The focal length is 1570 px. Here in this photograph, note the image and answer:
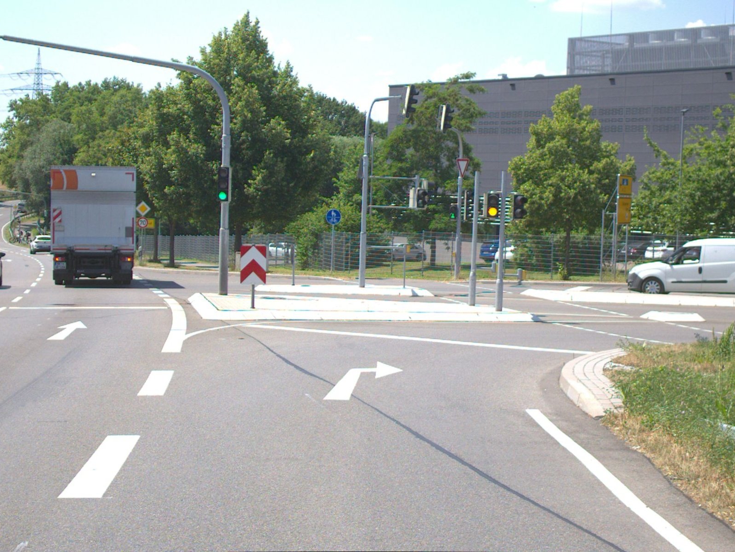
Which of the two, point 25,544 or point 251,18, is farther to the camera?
point 251,18

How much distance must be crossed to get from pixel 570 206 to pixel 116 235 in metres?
21.0

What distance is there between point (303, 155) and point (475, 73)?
13.1 metres

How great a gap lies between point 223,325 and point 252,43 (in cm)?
4502

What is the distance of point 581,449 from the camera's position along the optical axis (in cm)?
1153

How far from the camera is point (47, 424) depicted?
1276 centimetres

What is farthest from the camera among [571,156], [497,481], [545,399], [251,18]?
[251,18]

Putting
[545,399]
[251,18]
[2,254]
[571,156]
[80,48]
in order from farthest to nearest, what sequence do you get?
[251,18] > [571,156] > [2,254] > [80,48] > [545,399]

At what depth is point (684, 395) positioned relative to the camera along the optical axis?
12594 mm

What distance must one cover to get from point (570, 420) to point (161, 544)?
6.11 metres

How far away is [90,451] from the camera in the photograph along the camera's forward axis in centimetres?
1123

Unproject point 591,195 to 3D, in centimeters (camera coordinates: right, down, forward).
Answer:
(858, -304, 6033)

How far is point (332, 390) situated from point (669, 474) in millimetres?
5894

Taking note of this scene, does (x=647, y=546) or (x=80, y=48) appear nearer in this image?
(x=647, y=546)

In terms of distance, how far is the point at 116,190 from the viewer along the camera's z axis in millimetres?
46724

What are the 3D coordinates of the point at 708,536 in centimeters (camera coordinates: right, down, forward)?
(182, 138, 842)

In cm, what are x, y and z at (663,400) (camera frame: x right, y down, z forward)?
(243, 102, 1298)

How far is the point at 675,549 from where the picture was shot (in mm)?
7901

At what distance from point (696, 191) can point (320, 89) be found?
1749cm

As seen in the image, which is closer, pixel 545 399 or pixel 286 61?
pixel 545 399

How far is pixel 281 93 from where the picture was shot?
7028cm

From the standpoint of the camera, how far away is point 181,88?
7087 centimetres

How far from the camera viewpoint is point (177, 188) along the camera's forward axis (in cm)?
7062
